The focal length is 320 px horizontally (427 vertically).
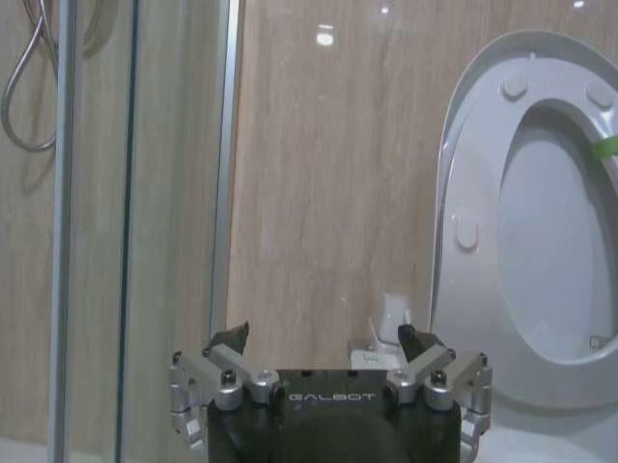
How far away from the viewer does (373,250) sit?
79.6 centimetres

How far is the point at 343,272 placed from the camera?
0.79m

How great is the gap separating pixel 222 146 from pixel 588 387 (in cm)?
74.8

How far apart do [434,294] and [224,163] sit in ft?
1.73

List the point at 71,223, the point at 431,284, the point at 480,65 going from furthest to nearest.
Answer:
the point at 480,65
the point at 431,284
the point at 71,223

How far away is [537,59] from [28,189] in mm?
1171

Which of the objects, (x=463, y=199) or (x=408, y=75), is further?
(x=408, y=75)

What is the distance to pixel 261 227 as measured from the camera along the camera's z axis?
79.3cm

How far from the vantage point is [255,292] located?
789 millimetres

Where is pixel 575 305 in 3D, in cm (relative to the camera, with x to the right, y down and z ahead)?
(42.8, 8.6, 50.0)

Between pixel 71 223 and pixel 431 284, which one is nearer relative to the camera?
pixel 71 223

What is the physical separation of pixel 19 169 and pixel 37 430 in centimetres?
51.4

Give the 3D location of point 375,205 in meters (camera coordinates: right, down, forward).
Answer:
(0.163, -0.054, 0.796)

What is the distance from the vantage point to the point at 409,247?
2.614 ft

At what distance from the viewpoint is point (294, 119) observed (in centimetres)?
79.5

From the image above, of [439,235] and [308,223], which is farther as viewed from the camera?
[308,223]

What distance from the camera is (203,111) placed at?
0.69 m

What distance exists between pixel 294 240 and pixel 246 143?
22.0 centimetres

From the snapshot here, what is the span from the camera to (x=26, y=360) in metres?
0.82

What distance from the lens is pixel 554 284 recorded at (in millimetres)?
506

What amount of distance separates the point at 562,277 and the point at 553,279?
0.01m

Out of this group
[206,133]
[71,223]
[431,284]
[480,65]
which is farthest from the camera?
[206,133]

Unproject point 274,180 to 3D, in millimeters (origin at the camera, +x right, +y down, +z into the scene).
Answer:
(-92, -101, 794)
